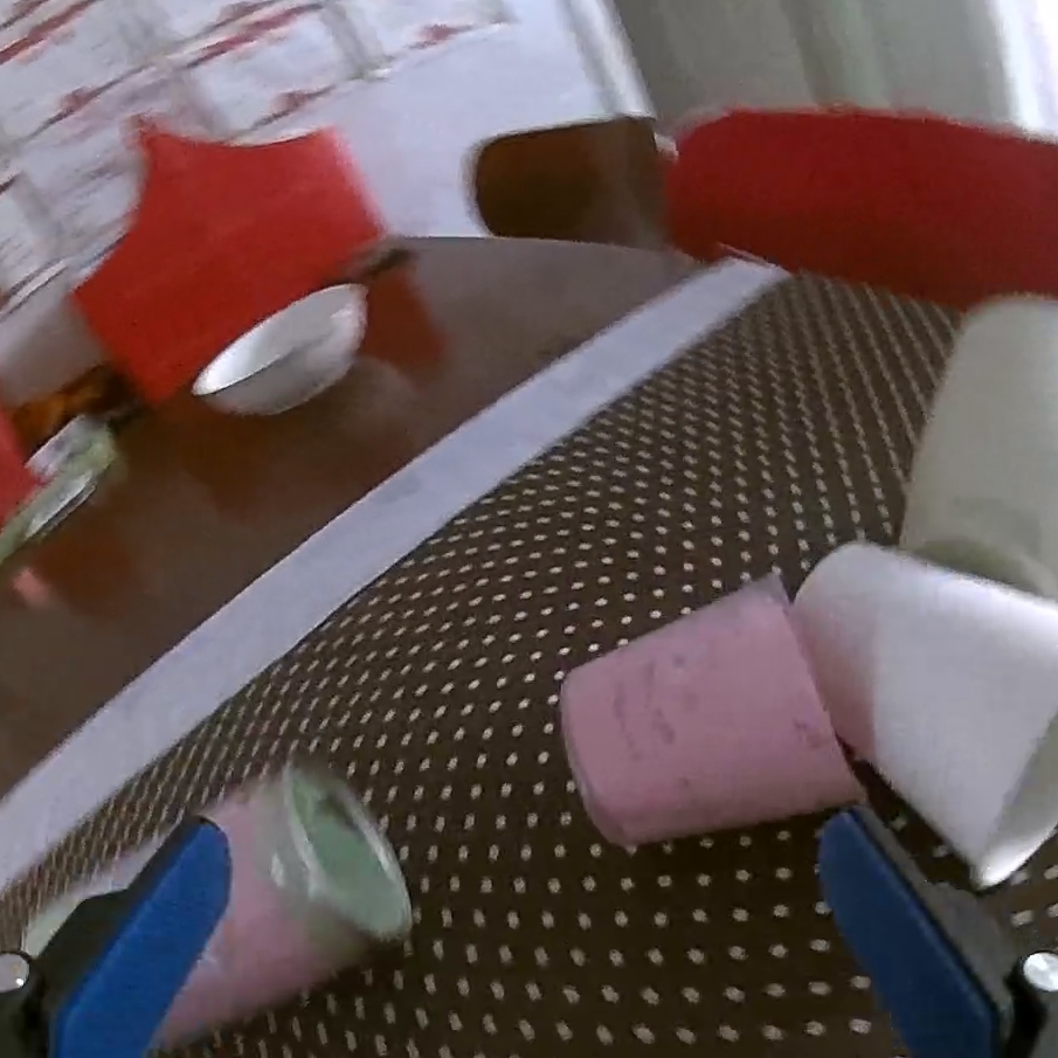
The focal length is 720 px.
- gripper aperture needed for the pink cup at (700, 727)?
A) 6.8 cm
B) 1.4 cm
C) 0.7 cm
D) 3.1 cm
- A
